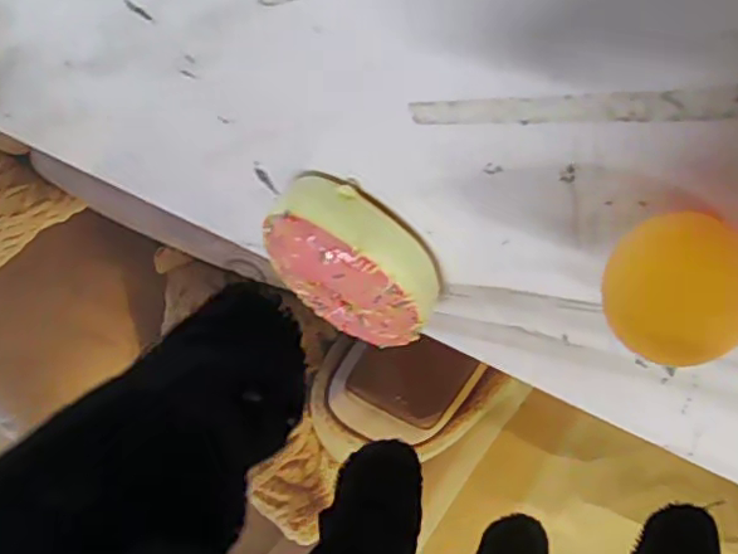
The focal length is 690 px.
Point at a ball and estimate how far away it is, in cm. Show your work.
Pixel: (683, 287)
Endpoints: (673, 211), (692, 365)
Apparent size = √((692 − 673)² + (365 − 211)²) = 155 px
True size ≈ 3.8 cm
Depth = focal length × true size ÷ apparent size = 690 × 3.8 ÷ 155 = 16.9 cm
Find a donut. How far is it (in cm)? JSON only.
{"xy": [353, 261], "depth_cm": 27.1}
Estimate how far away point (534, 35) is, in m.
0.15
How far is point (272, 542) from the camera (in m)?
0.46
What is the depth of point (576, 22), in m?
0.14
